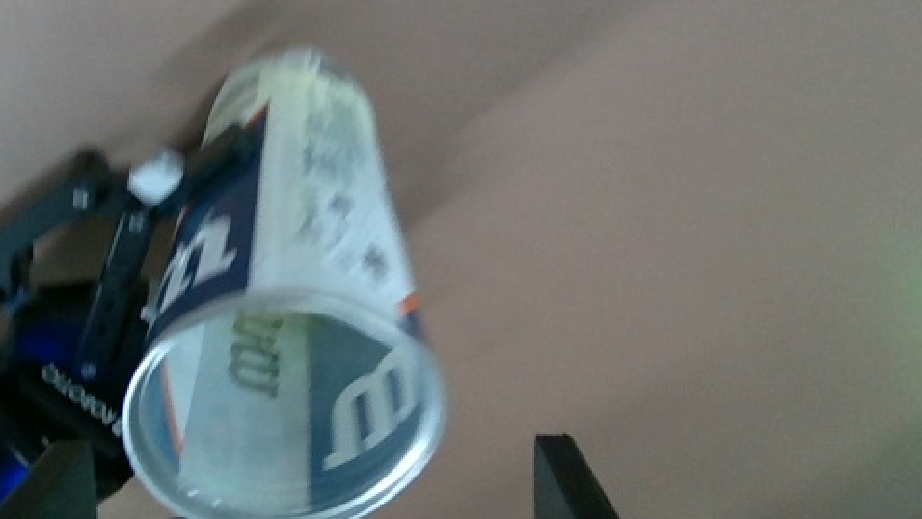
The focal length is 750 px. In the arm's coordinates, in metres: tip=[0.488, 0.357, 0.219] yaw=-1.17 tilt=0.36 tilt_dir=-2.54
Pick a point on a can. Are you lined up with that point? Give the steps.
Can: pixel (286, 402)
Where the gripper would land: (301, 95)
Gap right in the image ≈ -0.009 m
Gap up in the image ≈ -0.050 m
Image right, in the arm's axes = (cos(yaw), sin(yaw)) = (cos(-1.17), sin(-1.17)) = (0.390, -0.921)
Image up, in the arm's axes = (-sin(yaw), cos(yaw)) = (0.921, 0.390)
Move = gap right × image right + gap up × image up = -0.009 × (0.390, -0.921) + (-0.050) × (0.921, 0.390) = (-0.050, -0.011) m
New position = tip + move = (0.488, 0.357) + (-0.050, -0.011) = (0.438, 0.346) m
Length of the move = √((-0.050)² + (-0.011)²) = 0.051 m
Lined up (within 0.02 m)? 0.051 ≥ 0.02, so no
